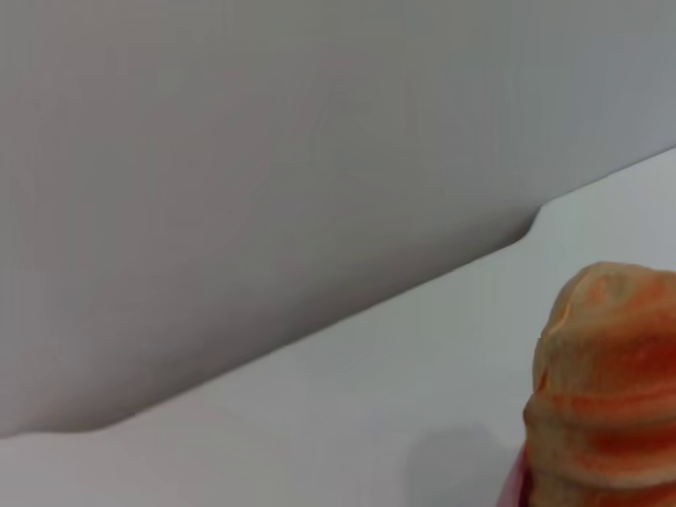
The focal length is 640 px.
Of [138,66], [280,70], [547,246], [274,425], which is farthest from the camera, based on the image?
[547,246]

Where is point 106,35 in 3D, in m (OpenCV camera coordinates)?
(-0.095, -0.093, 0.274)

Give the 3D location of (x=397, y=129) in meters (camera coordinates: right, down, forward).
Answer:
(0.040, -0.076, 0.387)

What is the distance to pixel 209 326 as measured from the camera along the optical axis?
40.1 cm

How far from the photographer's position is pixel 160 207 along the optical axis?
1.098 feet

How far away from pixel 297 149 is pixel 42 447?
0.22 m

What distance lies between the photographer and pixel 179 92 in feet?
1.00

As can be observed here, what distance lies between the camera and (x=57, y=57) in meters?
0.27

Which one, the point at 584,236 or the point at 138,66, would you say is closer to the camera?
the point at 138,66

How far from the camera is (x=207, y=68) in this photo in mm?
305

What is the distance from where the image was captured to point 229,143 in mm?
334

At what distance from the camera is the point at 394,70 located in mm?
361

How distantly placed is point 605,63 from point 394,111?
7.02 inches

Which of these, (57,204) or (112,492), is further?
(112,492)

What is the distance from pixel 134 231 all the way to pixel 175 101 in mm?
73

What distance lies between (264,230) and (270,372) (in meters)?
0.09

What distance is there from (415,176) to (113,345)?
21.3cm

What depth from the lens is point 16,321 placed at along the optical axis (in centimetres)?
33.0

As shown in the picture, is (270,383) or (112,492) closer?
(112,492)

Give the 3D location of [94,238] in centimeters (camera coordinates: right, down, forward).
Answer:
(-11.9, -0.9, 32.6)

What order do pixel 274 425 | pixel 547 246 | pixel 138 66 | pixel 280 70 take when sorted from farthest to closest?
1. pixel 547 246
2. pixel 274 425
3. pixel 280 70
4. pixel 138 66

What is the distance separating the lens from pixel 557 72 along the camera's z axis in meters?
0.43

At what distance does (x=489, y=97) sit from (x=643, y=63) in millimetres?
148
